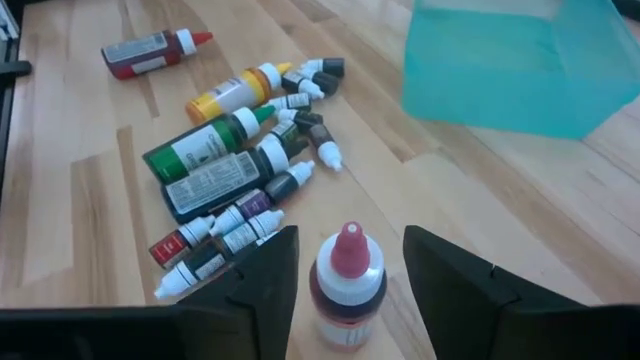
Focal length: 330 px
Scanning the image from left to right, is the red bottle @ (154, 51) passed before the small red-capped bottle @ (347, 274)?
Yes

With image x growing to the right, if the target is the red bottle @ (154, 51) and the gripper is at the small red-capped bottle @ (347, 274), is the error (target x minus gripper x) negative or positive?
Negative

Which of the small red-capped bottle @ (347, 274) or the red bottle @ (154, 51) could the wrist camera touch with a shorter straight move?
The small red-capped bottle

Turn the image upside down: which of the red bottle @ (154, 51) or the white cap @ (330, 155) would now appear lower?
The red bottle

